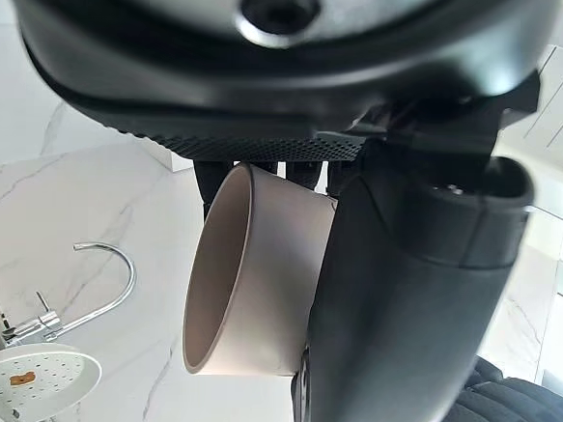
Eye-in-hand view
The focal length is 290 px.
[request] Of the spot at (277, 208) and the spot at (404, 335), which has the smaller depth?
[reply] the spot at (404, 335)
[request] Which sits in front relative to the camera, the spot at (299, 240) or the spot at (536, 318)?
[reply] the spot at (299, 240)
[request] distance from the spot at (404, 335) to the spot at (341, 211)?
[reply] approx. 2.9 centimetres
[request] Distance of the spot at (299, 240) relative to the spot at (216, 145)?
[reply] approx. 4.1 centimetres
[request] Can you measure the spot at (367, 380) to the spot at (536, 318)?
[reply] approx. 113.3 centimetres
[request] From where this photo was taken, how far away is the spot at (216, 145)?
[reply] approx. 9.5 centimetres
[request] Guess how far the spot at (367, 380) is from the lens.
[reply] approx. 6.7 centimetres
